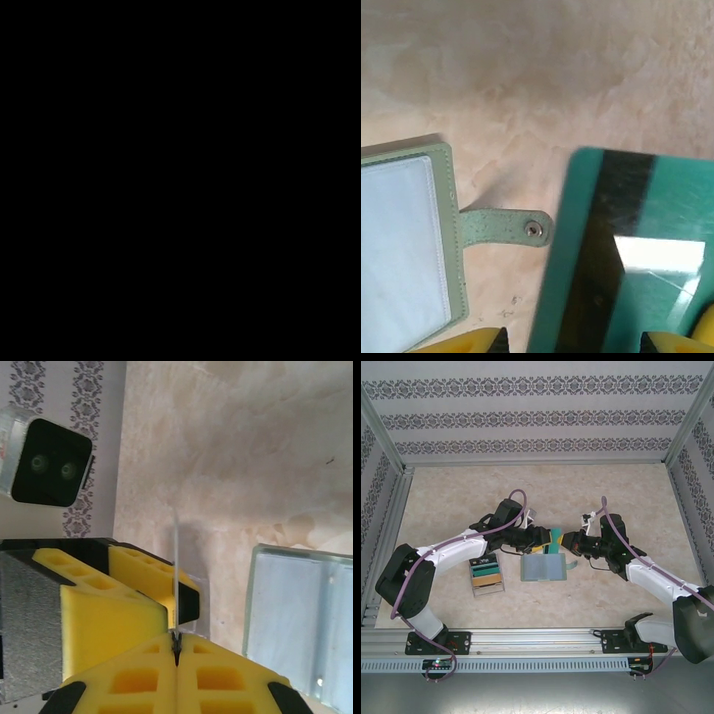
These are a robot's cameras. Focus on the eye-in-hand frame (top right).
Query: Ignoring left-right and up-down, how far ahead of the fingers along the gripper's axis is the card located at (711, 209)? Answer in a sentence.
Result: The forward offset of the card located at (711, 209) from the gripper's fingertips along the tool axis is 1.0 centimetres.
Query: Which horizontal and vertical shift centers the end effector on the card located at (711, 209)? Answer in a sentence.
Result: To point right at the card located at (711, 209), I need to shift 3.0 centimetres to the right and 3.1 centimetres up.
